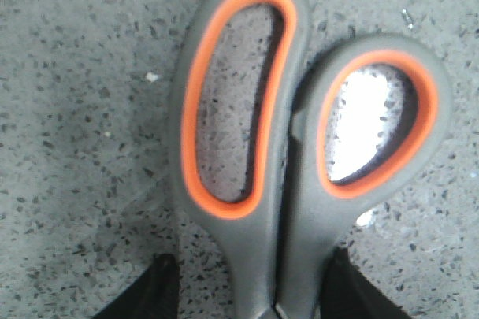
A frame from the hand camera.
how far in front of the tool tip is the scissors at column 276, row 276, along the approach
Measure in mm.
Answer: approximately 7 mm
